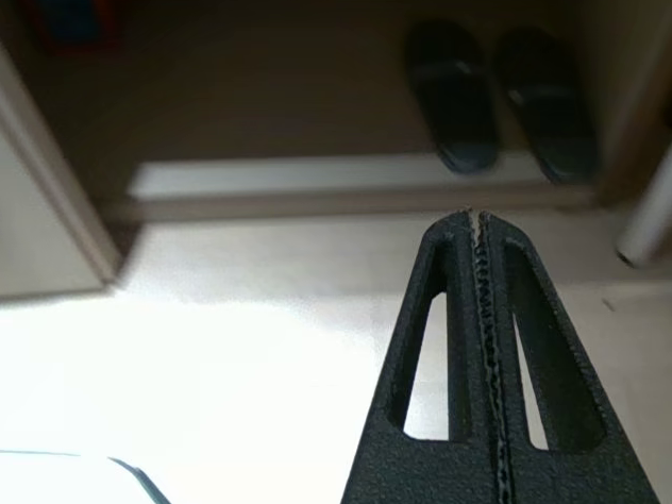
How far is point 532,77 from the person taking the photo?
37.44 inches

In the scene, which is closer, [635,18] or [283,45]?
[635,18]

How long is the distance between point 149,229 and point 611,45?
0.655m

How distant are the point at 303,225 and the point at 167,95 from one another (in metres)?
0.276

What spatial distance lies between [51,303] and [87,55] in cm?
38.3

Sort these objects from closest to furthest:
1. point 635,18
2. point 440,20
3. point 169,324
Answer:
point 635,18 < point 169,324 < point 440,20

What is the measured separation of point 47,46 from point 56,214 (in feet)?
1.272

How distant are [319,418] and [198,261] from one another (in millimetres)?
273

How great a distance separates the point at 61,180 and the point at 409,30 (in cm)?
55.7

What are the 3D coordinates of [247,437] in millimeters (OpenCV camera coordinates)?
(-103, 219, 814)

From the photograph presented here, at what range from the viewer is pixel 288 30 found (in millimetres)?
1065

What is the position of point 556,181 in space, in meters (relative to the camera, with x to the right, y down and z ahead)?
(0.297, -0.095, 0.899)

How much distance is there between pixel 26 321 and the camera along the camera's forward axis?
89.9 cm

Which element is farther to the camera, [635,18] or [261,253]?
[261,253]

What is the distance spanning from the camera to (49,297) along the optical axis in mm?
915

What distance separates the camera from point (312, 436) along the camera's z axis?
0.813 metres

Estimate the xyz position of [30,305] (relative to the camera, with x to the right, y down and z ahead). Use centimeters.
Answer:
(-38.7, 7.0, 91.2)

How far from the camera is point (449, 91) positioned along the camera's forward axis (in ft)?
3.131

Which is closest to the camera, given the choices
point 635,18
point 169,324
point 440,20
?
point 635,18

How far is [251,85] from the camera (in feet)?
3.334

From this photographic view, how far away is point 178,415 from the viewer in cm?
83.1

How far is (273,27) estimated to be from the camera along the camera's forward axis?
106.8 centimetres

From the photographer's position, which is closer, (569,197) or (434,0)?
(569,197)
